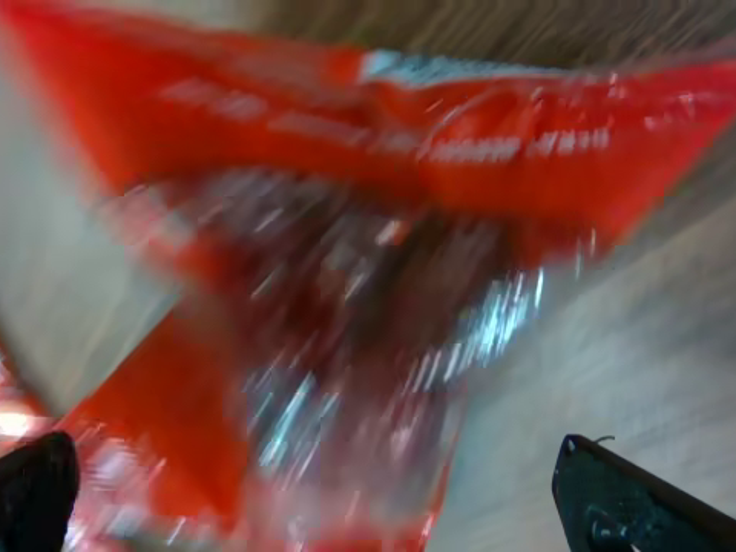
Next, the distance between the bag at x=336, y=276 and pixel x=37, y=413. I need it in inches. Just the number.
6.2
From the camera, how far is the bag at x=336, y=276? I need it in inches. Just the number.
4.7
Give me the difference in range between pixel x=141, y=511 and pixel x=483, y=43, the first being farther. I need it in inches. Just the number.
0.8
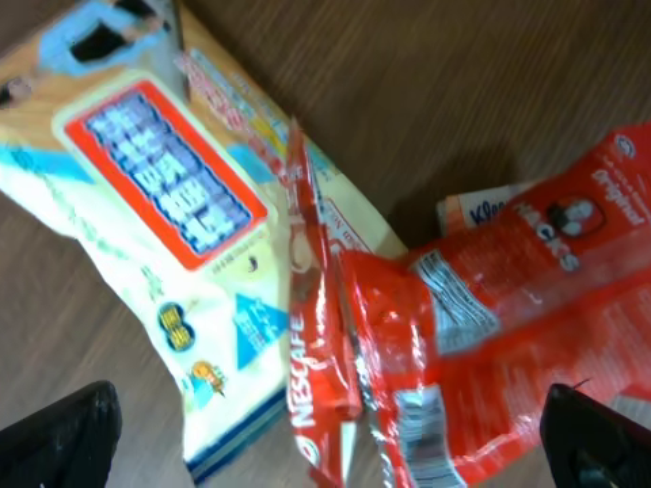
Next, the distance between pixel x=559, y=68 and the cream plastic pack at x=159, y=190. I need it in inches. Just the number.
8.3
From the camera, how far is the cream plastic pack at x=159, y=190? I need it in inches. Just the number.
7.1
Give me the difference in range between pixel x=21, y=376 and pixel x=621, y=182, the first being farther. I need it in inches. Just the number.
2.3
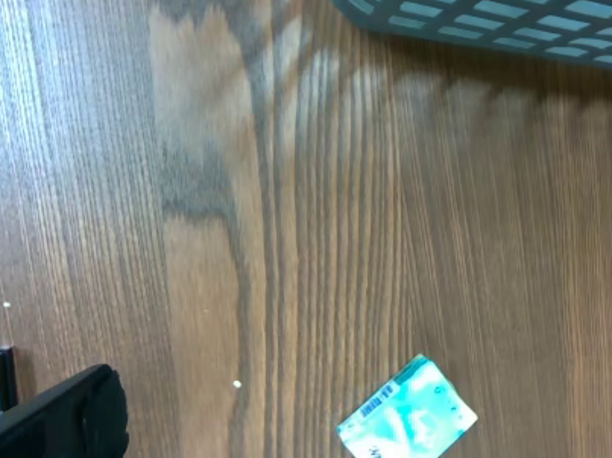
Next, the distance between pixel x=588, y=375 and the small teal-and-white packet at x=407, y=422. I need it in inches. Just the number.
6.1
From the camera, how far is the small teal-and-white packet at x=407, y=422? I need it in inches. Just the number.
12.0
Give me the difference in range between pixel x=588, y=375 and pixel x=422, y=17, the first being farther. I need it in inches. Just the number.
3.5
